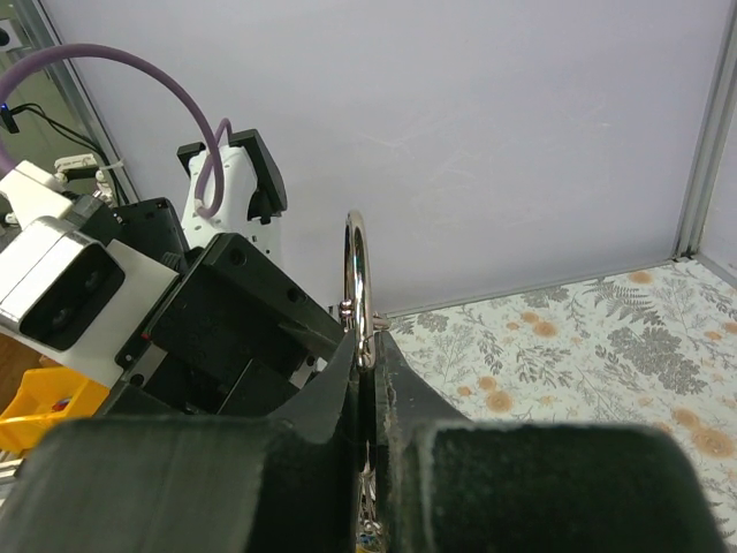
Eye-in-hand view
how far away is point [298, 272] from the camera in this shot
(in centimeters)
89.8 cm.

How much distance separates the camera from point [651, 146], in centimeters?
Roughly 80.5 cm.

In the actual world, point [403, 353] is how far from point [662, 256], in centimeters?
Looks like 60.0 cm.

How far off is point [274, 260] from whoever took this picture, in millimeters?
581 mm from the camera.

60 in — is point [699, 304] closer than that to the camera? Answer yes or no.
yes

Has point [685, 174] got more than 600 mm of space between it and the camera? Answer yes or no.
yes

